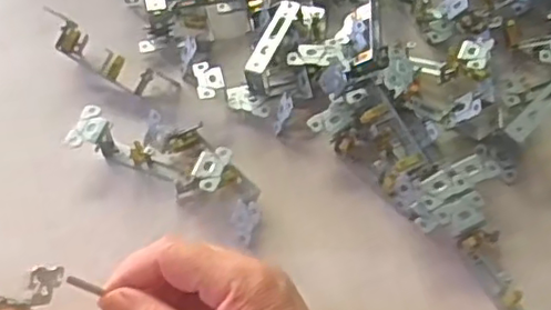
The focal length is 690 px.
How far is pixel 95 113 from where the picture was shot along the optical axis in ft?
1.499

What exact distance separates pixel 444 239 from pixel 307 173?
3.84 inches

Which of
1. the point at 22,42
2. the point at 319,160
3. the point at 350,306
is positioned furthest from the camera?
the point at 22,42

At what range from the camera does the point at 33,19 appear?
52.4cm

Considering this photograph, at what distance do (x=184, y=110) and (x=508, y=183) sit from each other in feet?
0.742

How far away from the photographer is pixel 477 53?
18.12 inches

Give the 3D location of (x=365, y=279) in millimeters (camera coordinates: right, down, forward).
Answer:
(54, 75, 416)

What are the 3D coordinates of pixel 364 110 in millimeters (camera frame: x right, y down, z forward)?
(59, -30, 461)

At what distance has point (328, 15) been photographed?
0.530 m

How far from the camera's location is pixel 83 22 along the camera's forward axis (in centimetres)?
52.3

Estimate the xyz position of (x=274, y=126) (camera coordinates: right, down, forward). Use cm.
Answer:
(-0.1, -2.0, 47.7)

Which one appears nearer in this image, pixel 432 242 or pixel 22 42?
pixel 432 242

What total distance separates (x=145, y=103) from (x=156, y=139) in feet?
0.131

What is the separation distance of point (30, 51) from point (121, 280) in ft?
0.775

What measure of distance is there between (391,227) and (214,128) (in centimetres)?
14.1

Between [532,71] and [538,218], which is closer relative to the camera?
[538,218]

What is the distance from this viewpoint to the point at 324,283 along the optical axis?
41.9cm

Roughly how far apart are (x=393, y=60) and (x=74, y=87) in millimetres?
226

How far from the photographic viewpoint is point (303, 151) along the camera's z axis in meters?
0.469

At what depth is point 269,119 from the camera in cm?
47.9

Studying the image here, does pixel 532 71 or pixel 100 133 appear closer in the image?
pixel 100 133

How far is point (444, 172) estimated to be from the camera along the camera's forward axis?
43.6 cm

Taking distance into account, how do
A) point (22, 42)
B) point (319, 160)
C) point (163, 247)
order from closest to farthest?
1. point (163, 247)
2. point (319, 160)
3. point (22, 42)
